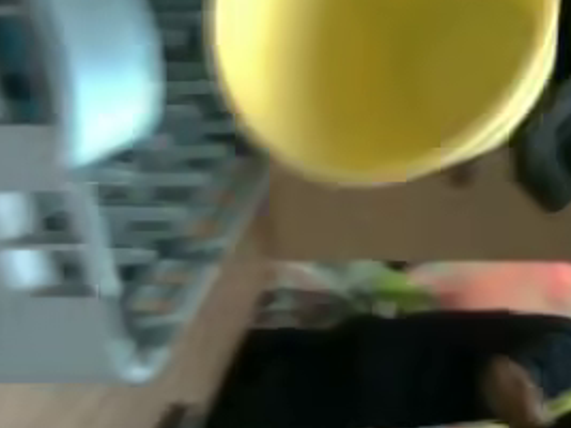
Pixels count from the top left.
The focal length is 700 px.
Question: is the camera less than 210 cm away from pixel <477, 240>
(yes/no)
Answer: Yes.

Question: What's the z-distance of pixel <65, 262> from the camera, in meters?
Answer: I'd estimate 0.371 m.

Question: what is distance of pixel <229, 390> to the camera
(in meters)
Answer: Its depth is about 0.832 m.

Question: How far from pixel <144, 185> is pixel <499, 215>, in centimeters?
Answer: Looks like 63.2 cm.

